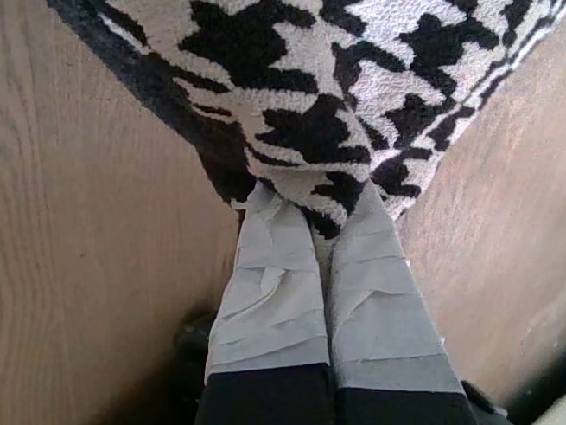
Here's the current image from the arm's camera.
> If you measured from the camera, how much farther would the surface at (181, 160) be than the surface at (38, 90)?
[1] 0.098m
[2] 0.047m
[1]
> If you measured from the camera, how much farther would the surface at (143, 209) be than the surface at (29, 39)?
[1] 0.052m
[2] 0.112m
[2]
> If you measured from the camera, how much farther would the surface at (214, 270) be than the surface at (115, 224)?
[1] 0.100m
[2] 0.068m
[1]
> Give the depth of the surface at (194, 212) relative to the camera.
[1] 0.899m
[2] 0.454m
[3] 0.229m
[2]
